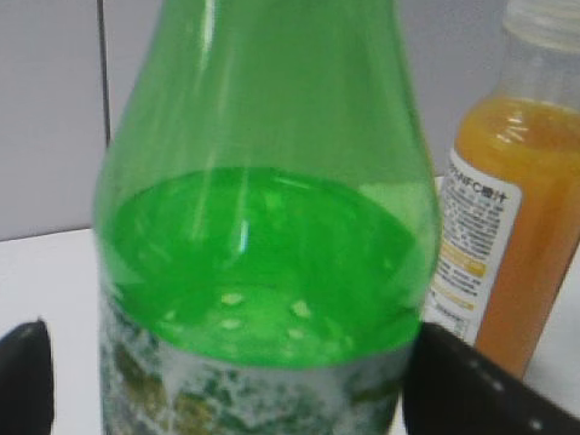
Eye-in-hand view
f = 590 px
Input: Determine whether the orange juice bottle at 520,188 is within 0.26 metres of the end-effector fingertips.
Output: Yes.
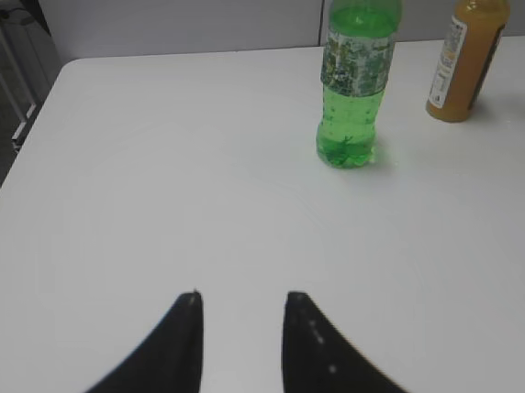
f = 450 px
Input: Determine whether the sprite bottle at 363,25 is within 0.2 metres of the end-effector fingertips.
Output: No.
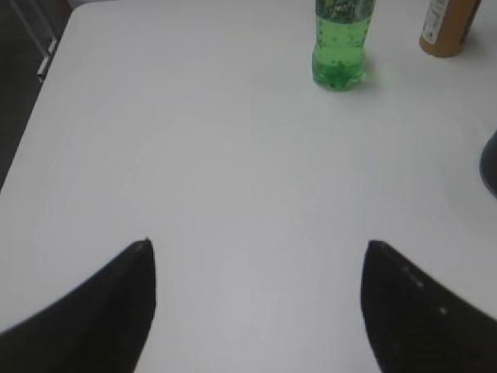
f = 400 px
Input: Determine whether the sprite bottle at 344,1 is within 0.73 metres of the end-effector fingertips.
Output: Yes.
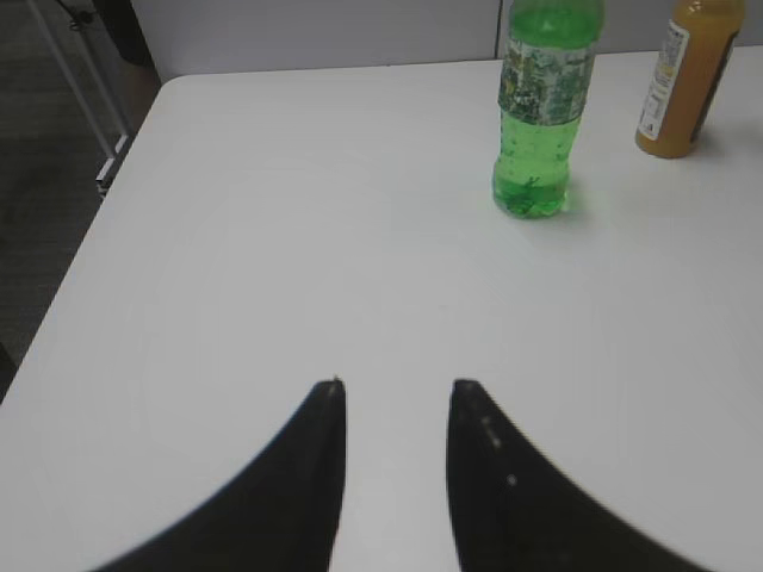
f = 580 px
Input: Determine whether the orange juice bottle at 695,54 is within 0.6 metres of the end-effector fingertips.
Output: Yes.
